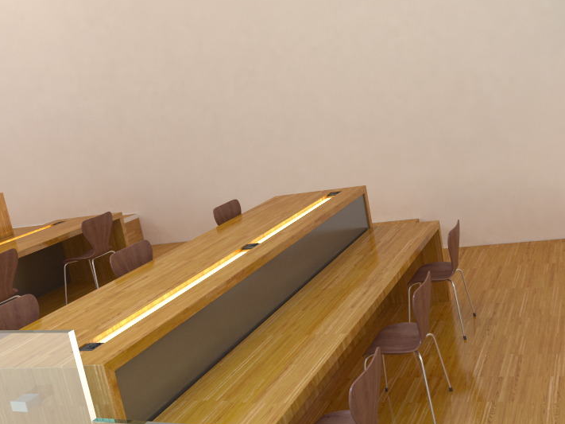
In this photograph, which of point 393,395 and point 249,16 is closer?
point 393,395

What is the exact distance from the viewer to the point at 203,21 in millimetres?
7072

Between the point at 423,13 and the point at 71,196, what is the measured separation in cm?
449

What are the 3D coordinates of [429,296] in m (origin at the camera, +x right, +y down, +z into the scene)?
(0.74, 0.42, 3.52)

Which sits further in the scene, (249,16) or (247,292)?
(249,16)

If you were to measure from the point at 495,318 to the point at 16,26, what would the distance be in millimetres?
6164

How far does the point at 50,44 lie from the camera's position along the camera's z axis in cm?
786

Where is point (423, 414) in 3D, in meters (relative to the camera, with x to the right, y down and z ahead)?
(0.72, 1.03, 3.55)

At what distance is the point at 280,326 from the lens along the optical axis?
3.45m

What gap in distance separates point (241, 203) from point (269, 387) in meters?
4.70

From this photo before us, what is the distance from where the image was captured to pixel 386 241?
476 centimetres

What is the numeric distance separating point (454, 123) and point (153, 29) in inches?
127

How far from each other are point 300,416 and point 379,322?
1382 mm

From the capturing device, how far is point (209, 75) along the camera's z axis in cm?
718

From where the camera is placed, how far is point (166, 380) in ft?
9.20

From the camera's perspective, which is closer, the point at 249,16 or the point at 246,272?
the point at 246,272

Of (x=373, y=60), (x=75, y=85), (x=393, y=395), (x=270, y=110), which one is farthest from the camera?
(x=75, y=85)

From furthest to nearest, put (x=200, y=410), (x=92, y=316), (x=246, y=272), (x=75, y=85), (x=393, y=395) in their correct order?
1. (x=75, y=85)
2. (x=393, y=395)
3. (x=246, y=272)
4. (x=92, y=316)
5. (x=200, y=410)

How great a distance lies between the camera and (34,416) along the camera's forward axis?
2.52 m

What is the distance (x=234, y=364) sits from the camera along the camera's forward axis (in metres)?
3.07

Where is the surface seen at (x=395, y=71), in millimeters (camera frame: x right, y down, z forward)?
(1032, -1278, 6426)

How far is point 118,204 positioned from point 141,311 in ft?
16.8

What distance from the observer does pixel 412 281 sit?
4542 mm
